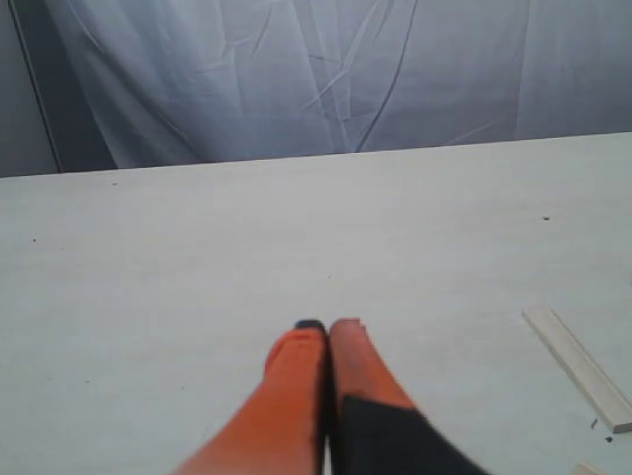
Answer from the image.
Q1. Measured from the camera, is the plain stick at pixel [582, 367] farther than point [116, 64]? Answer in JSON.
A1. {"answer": false}

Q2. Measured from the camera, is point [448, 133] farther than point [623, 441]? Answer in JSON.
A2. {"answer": true}

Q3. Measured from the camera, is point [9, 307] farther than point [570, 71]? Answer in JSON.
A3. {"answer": false}

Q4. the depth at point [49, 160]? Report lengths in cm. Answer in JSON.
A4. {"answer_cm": 89.4}

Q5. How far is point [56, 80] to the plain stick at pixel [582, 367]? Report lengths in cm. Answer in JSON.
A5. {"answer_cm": 79.0}

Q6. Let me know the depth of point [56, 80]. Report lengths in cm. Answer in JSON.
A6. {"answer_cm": 84.0}

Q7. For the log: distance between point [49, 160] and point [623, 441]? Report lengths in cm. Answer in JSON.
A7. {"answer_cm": 85.0}

